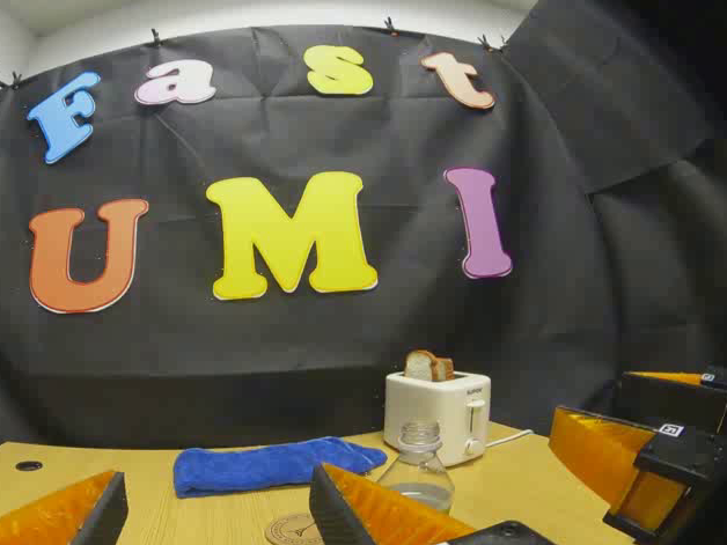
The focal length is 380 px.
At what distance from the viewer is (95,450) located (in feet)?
1.642

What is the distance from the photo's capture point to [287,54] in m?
0.929

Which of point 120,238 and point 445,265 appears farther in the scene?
point 445,265

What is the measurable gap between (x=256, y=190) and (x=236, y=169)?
79 millimetres

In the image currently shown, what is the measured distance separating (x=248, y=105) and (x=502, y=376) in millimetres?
954

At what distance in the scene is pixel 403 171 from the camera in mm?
856

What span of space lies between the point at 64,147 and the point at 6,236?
0.317 m

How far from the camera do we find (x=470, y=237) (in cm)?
84.6

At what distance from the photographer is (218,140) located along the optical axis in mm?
782

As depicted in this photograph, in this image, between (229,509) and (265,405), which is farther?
(265,405)

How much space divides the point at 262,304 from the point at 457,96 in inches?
34.31

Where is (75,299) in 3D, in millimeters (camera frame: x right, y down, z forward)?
(-587, 47, 594)

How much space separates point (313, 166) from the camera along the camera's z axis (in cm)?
81.2

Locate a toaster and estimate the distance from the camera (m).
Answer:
[435,413], 0.525 m

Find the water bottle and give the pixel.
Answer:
[417, 468]

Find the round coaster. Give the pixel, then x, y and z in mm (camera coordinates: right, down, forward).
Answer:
[298,531], at (-42, 323, 317)

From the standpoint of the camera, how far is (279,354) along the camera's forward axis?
2.244 feet

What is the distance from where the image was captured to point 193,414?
0.612m

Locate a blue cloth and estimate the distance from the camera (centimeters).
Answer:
(272, 465), 48.0 centimeters

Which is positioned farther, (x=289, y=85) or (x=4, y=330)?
(x=289, y=85)

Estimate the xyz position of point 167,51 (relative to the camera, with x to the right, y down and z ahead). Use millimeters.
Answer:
(-488, -814, 843)
